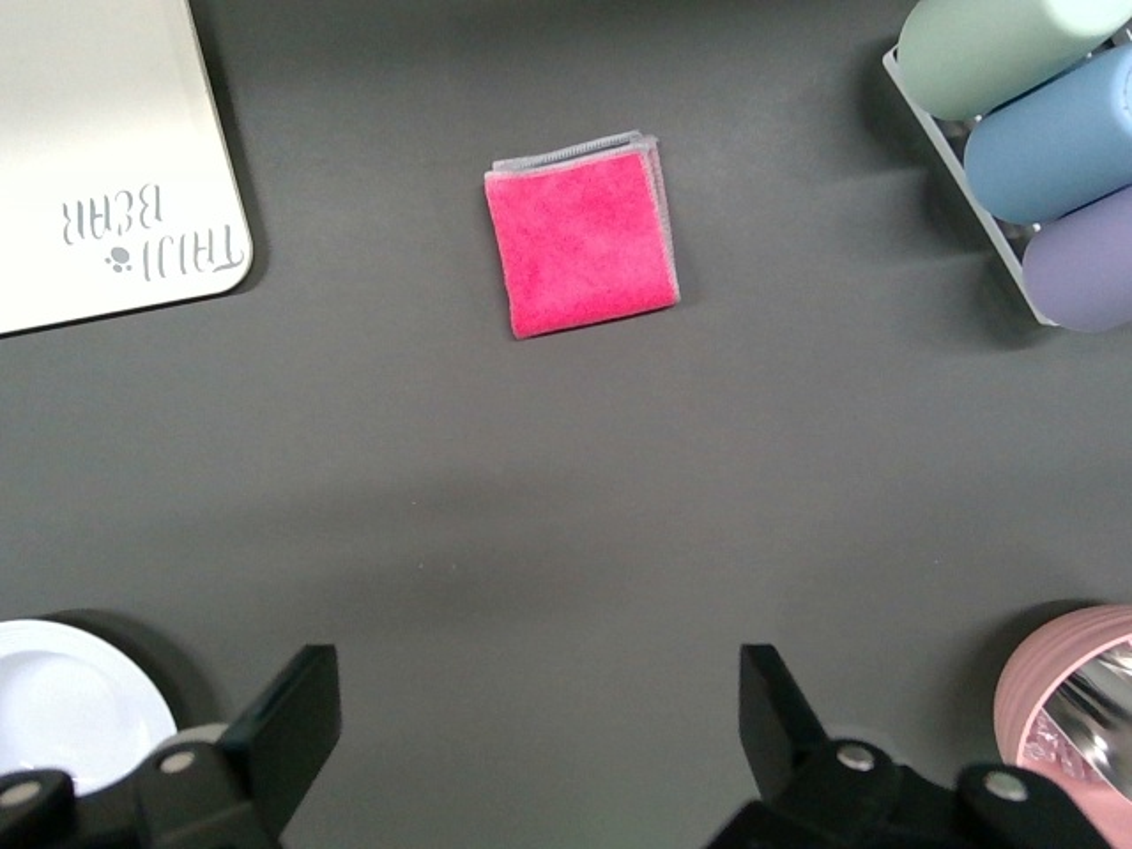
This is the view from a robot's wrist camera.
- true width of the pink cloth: 118 millimeters.
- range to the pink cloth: 470 millimeters.
